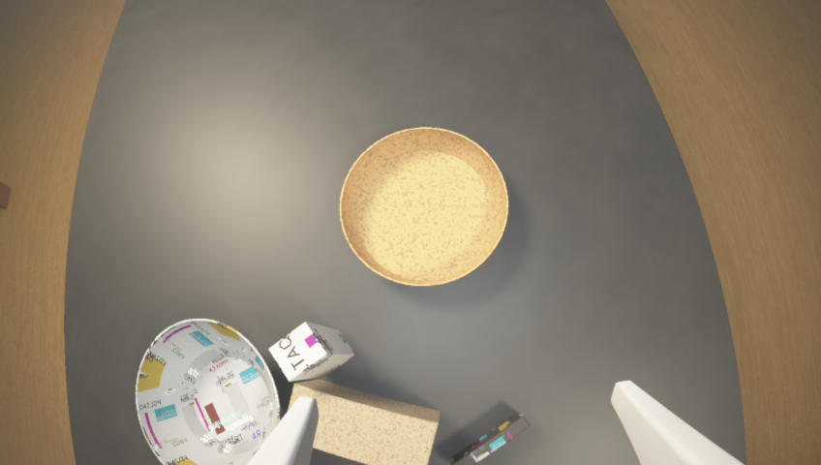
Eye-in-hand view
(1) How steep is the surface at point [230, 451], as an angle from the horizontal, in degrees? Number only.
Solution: 55
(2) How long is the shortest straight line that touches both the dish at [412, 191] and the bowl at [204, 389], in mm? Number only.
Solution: 116
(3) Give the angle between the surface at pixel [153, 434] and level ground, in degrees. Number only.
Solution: 68
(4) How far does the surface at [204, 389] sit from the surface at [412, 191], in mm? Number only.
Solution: 286
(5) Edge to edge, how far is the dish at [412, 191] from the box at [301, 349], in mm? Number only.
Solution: 61
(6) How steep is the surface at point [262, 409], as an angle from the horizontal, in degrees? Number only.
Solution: 0
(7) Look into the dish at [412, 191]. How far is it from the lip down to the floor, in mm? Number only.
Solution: 30
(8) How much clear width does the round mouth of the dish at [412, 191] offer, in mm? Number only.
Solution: 147
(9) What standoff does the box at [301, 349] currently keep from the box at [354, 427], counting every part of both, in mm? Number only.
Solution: 5
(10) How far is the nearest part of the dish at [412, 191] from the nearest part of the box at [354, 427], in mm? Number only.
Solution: 100
